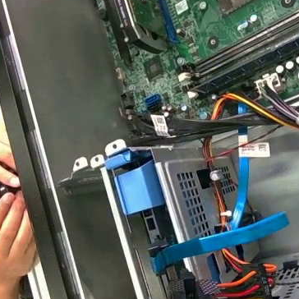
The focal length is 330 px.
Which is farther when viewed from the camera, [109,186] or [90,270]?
[90,270]

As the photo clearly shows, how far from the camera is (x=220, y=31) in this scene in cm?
32.4

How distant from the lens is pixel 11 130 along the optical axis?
9.83 inches

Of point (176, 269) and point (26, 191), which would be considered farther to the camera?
point (26, 191)

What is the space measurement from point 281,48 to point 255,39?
1.49 inches

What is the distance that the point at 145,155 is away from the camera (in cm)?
22.3

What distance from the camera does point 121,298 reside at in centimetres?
27.1

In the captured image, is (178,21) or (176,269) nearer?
(176,269)

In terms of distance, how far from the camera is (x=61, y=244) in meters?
0.230

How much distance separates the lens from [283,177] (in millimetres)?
307

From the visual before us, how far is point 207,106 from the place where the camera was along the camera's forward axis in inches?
13.02

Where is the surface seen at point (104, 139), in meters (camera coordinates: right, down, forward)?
(-0.044, -0.009, 0.327)

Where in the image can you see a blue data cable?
[238,232]

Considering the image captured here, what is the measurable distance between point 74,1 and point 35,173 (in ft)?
0.742

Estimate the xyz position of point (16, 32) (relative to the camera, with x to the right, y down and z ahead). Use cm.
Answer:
(-10.2, -9.0, 26.3)

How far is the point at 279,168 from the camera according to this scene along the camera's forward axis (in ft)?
1.014

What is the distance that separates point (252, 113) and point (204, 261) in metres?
0.124

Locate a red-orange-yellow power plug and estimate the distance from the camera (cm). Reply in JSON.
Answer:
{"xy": [243, 279], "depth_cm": 17.7}

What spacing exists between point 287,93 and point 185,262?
0.181m
